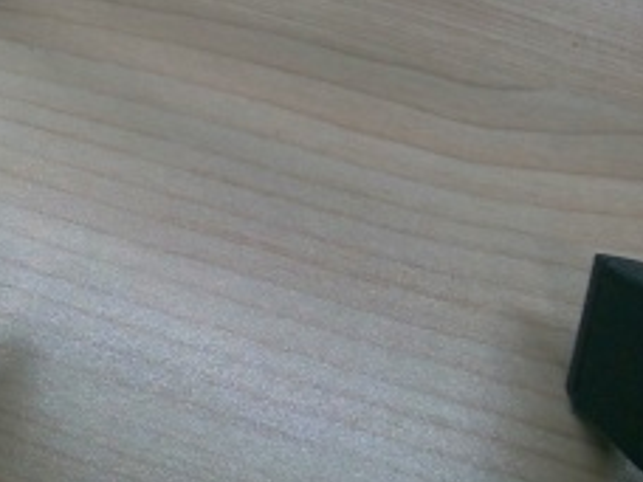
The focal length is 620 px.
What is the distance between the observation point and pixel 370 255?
8.9 centimetres

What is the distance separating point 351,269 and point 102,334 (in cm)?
3.5

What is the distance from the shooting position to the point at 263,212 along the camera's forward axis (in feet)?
0.291

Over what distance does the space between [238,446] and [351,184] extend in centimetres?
4.1

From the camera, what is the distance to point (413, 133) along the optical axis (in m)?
0.099

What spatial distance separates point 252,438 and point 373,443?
0.015 m

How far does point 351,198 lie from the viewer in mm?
92

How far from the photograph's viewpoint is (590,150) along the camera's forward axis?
103mm

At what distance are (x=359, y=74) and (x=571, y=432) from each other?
0.198ft

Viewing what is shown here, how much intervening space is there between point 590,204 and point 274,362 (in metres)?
0.054

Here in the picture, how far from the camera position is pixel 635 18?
0.118m

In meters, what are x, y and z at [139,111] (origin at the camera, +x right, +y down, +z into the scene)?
(-0.028, -0.020, 0.092)

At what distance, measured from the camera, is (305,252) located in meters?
0.087

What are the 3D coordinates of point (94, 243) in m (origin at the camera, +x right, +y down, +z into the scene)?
(-0.032, 0.000, 0.082)

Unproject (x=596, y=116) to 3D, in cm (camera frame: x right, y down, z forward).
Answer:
(4.3, -2.0, 10.6)

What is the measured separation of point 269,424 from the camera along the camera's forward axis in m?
0.076

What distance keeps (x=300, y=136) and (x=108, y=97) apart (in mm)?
31

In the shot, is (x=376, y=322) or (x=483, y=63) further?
(x=483, y=63)

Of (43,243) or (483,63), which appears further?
(483,63)

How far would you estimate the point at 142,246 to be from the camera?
8.3cm

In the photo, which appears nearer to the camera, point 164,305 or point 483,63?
point 164,305
